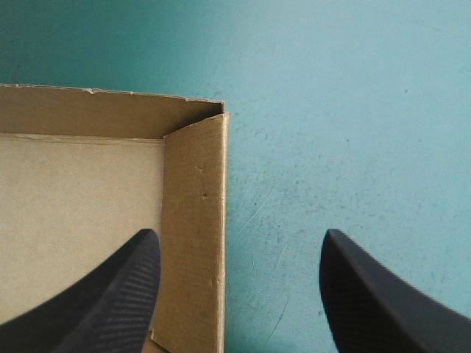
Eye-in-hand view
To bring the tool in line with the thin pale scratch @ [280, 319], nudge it right.
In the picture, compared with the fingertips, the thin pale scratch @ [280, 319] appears lower.
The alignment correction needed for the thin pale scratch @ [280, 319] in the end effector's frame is 4.1 cm to the right and 18.3 cm down.
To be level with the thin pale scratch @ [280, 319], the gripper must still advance 15.9 cm.
